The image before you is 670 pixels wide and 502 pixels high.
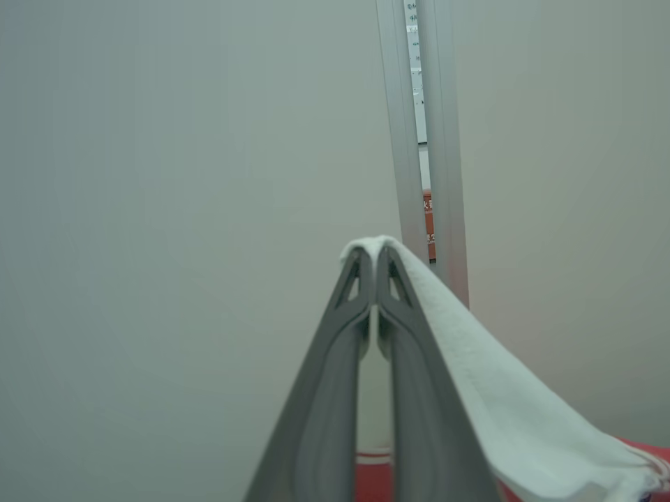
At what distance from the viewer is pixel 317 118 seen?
364 millimetres

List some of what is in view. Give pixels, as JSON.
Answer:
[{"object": "garment", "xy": [509, 404]}]

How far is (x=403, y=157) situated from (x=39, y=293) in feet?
1.49

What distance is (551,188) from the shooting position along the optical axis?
386 millimetres

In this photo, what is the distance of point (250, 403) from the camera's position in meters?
0.45

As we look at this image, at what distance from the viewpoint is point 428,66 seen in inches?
13.73

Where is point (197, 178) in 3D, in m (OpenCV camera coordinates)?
(-0.150, -0.082, 0.383)

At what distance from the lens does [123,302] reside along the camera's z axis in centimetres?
41.8

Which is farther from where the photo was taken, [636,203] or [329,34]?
[636,203]

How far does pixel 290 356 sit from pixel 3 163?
38.5 cm

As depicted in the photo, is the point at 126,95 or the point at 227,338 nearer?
the point at 126,95

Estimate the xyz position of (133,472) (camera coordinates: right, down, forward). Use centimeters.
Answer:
(-27.1, 30.0, 47.5)

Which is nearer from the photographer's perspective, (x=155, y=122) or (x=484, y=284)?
(x=155, y=122)

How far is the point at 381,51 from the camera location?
1.130 ft

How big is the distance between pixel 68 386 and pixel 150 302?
16.5 cm

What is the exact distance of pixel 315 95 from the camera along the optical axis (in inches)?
14.07

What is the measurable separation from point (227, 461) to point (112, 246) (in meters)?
0.32

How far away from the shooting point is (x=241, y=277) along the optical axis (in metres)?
0.41
